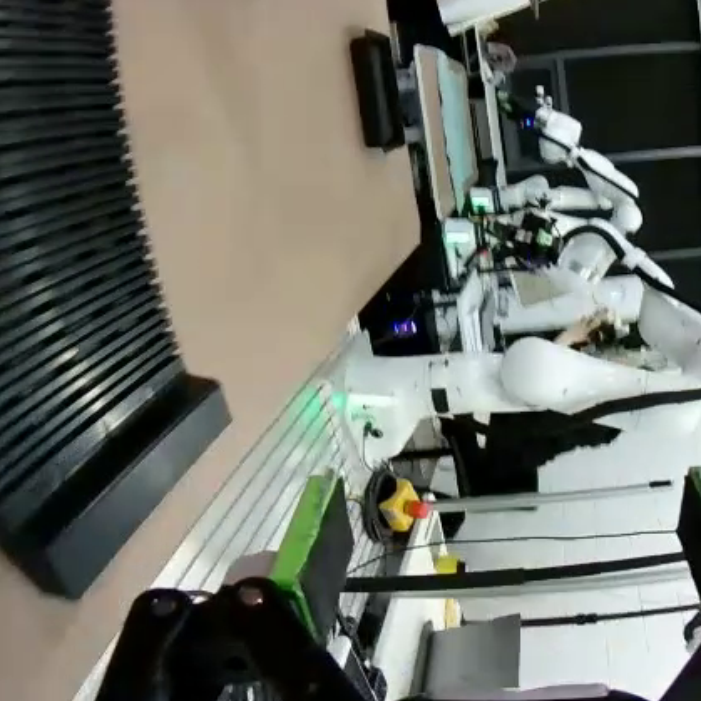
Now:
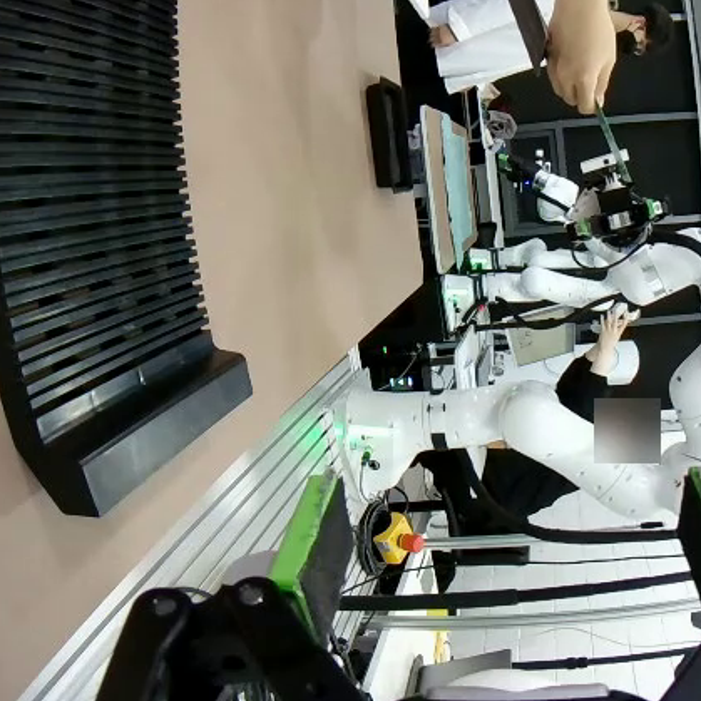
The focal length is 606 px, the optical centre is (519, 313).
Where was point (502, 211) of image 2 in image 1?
[504, 146]
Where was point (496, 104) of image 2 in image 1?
[494, 36]
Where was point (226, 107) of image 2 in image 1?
[188, 95]
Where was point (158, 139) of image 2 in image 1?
[99, 157]
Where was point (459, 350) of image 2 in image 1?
[462, 298]
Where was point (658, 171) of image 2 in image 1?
[661, 103]
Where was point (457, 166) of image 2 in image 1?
[455, 105]
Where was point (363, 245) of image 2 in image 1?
[355, 212]
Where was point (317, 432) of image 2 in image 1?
[316, 405]
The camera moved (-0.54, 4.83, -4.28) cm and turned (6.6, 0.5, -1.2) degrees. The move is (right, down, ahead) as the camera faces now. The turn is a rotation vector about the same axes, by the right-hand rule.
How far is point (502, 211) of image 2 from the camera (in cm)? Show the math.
Match in image 1: (504, 146)
Lens distortion: small
Corrected for the turn = (504, 146) rotated by (-6.6, -0.5, 1.2) degrees = (502, 219)
Parallax in y = 219 - 211 = 8 px, too small to triangulate
Estimated depth ~ 499.0 cm
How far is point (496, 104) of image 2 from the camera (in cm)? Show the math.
Match in image 1: (494, 36)
Lens distortion: too large to triangulate
Estimated depth ~ 489.9 cm
